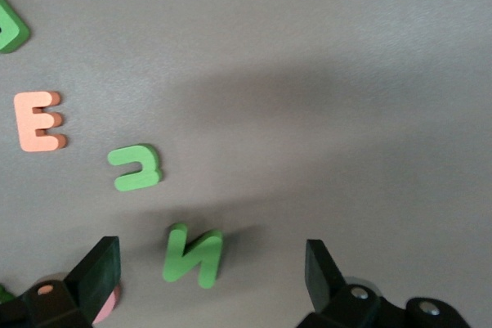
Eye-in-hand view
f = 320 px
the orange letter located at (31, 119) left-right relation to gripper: left
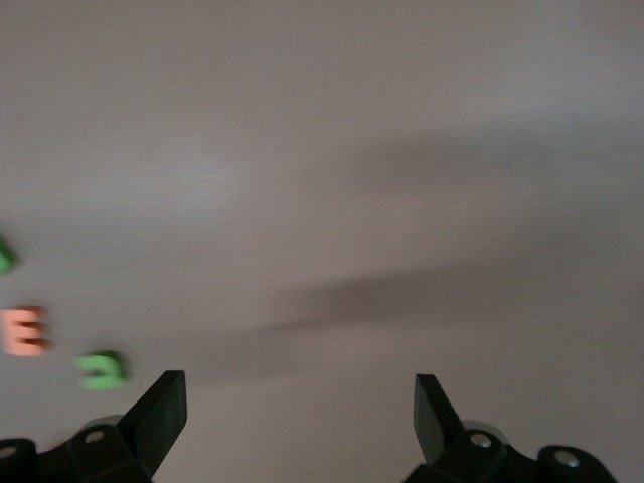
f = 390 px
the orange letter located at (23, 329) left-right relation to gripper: left
